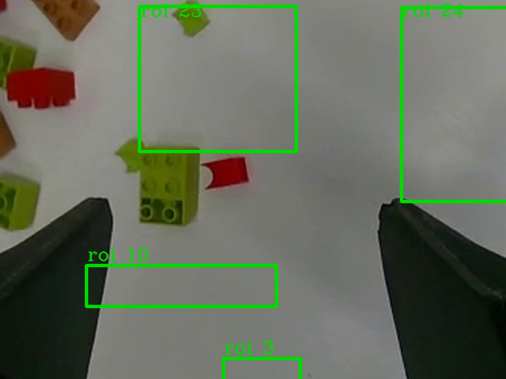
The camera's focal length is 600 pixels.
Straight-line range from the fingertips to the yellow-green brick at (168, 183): 8.6 inches.
